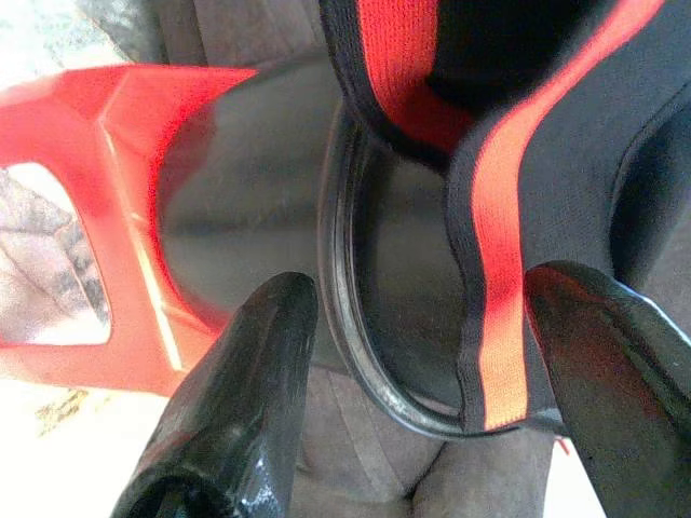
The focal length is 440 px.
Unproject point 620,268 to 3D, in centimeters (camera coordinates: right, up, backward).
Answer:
(9.5, -0.4, -15.0)

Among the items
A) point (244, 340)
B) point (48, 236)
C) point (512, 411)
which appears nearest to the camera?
point (244, 340)

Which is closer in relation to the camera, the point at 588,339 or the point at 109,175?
the point at 588,339

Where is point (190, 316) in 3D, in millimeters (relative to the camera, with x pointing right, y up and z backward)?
(-112, -44, -316)

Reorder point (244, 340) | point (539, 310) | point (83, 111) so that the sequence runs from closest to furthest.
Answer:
1. point (244, 340)
2. point (539, 310)
3. point (83, 111)

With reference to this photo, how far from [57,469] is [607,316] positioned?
81.8 centimetres

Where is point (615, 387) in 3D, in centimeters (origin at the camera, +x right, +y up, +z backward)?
(4.4, -2.2, -7.1)

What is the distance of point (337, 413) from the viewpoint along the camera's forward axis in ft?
2.345

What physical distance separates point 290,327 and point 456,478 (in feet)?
2.457

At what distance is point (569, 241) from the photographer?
139 millimetres

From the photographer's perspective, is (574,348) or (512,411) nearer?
(574,348)

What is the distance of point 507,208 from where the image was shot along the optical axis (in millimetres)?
102

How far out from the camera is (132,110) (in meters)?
0.301

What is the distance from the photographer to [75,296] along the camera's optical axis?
65.2 centimetres

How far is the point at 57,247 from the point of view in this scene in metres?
0.652

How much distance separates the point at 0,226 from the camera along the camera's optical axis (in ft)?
2.008

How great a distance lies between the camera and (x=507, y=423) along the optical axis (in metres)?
0.122

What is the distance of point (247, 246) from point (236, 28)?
1.560 feet

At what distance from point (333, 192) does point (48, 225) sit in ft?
2.112

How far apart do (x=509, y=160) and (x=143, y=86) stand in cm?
28.3

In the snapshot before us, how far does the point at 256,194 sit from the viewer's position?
220 millimetres

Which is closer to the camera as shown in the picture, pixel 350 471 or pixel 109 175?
pixel 109 175

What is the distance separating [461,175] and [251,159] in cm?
15.6
